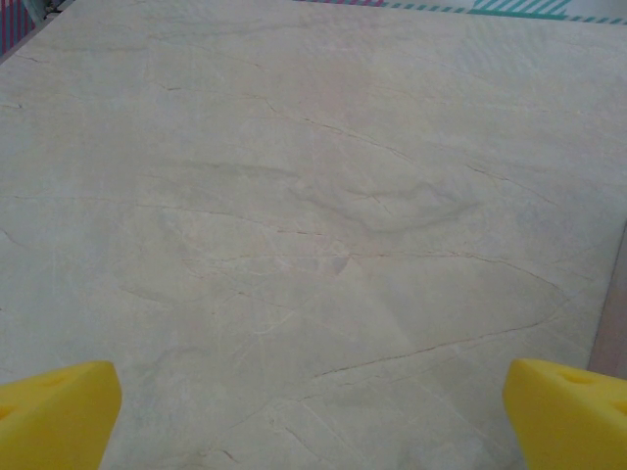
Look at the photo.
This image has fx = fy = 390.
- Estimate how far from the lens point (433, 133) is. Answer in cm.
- 24 cm
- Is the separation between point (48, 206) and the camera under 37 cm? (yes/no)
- yes
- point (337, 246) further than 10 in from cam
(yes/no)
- no
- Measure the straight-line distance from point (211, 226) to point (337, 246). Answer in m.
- 0.06 m
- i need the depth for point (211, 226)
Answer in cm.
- 19 cm
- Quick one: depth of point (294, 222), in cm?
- 19 cm
